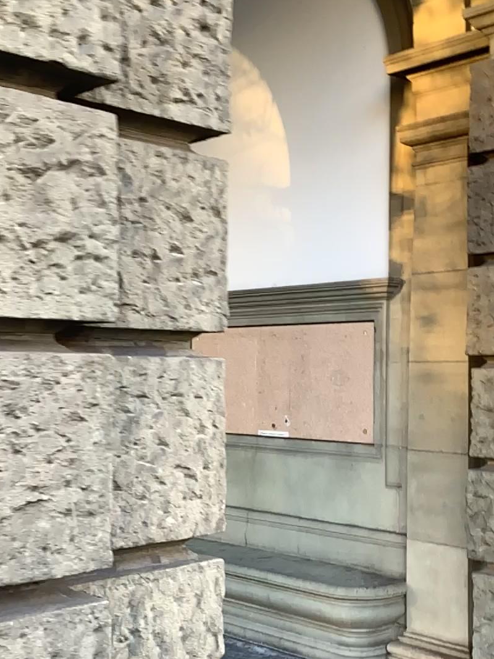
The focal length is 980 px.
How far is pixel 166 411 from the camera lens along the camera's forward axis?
2.35 meters

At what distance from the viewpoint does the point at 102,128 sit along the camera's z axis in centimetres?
207

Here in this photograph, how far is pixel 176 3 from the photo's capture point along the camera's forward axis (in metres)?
2.42

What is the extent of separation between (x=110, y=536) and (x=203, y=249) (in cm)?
77

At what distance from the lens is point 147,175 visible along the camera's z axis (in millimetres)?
2338

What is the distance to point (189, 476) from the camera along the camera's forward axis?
2412mm

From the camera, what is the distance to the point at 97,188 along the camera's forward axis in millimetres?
2054

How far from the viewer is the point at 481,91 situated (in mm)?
4891

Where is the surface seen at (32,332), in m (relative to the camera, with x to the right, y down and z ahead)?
(-0.45, 0.01, 2.09)

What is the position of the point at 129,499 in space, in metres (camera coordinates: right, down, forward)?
(-0.26, 0.37, 2.17)

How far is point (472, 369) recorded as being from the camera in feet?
16.1

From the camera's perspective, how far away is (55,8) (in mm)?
1983

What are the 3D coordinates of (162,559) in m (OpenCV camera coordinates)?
(-0.21, 0.57, 2.43)
